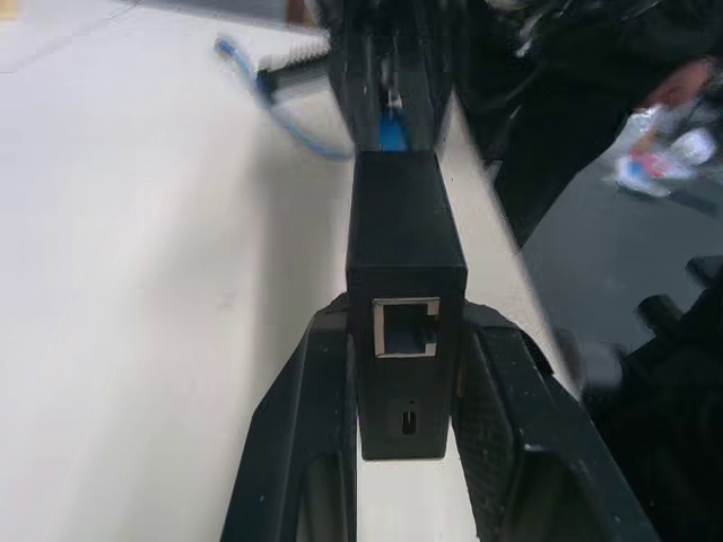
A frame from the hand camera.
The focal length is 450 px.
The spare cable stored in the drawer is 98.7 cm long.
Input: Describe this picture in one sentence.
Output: A dark gripper holds a small black box with a square, metal-rimmed port on its front, above a pale surface with blurry dark equipment behind.
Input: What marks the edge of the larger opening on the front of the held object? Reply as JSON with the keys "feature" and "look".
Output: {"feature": "rim", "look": "shiny metallic"}
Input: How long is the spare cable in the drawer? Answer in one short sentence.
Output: The spare cable is 98.7 cm long.
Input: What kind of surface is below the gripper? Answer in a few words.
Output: A plain white tabletop
Input: From where this photo was taken, how far away is the empty square port at (406, 325)? No need to be exact. Say it as you would aloud.
Output: seventy-six millimetres
Input: What's the range from the camera to the surface at (159, 461)? No need to be exact. Say it as you would aloud.
Output: one hundred forty-nine millimetres
